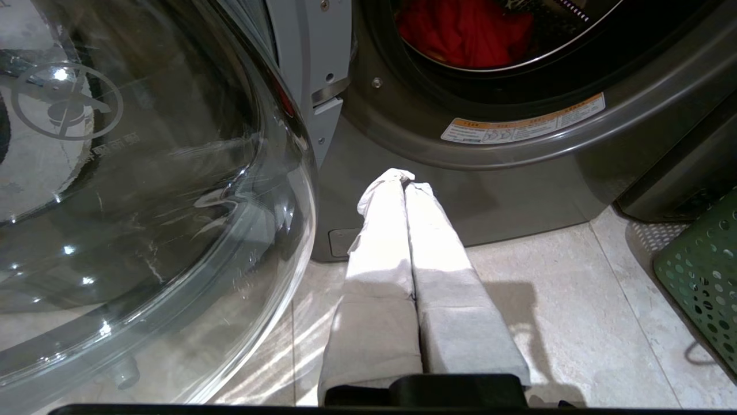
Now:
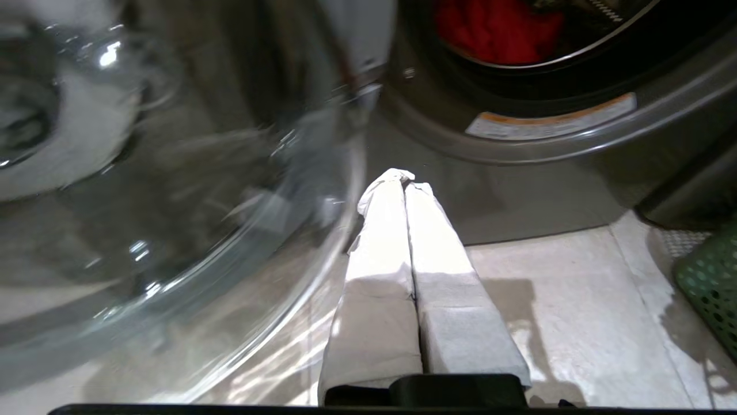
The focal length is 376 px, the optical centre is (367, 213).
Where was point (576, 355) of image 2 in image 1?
[561, 355]
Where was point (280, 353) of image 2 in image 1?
[265, 369]
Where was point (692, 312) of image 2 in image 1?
[673, 304]
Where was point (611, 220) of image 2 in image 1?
[592, 217]
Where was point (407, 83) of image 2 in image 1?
[375, 93]
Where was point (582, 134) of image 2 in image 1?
[555, 135]
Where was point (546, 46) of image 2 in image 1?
[518, 47]
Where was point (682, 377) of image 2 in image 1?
[665, 370]
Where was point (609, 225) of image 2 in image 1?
[589, 221]
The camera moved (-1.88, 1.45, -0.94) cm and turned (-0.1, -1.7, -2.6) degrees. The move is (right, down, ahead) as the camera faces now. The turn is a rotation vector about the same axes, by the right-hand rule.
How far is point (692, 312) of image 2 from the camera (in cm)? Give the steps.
Match in image 1: (673, 304)
Lens distortion: small
Without the rotation = (673, 304) rotated by (0.1, 1.7, 2.6) degrees = (687, 320)
Parallax in y = 320 − 312 = 8 px, too small to triangulate
Depth ≈ 74.0 cm
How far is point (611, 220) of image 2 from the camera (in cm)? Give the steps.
Match in image 1: (592, 217)
Lens distortion: small
Without the rotation = (592, 217) rotated by (0.1, 1.7, 2.6) degrees = (607, 227)
Parallax in y = 227 − 220 = 7 px, too small to triangulate
Depth ≈ 79.4 cm
